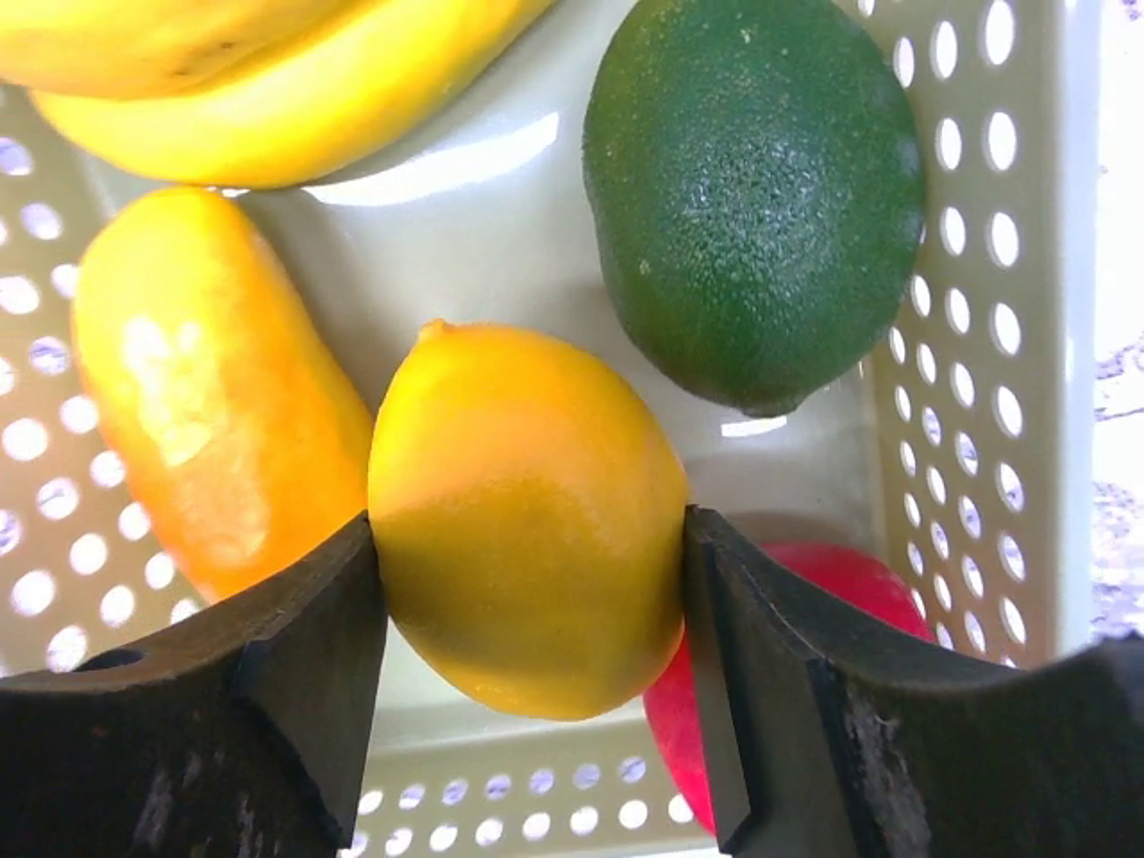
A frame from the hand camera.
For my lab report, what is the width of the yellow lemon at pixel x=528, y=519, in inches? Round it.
2 in

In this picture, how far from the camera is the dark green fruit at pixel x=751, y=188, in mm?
116 mm

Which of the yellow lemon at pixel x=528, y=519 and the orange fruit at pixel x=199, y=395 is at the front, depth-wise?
the yellow lemon

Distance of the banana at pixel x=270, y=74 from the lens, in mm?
133 mm

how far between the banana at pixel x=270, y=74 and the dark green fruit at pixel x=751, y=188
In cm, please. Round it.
9 cm

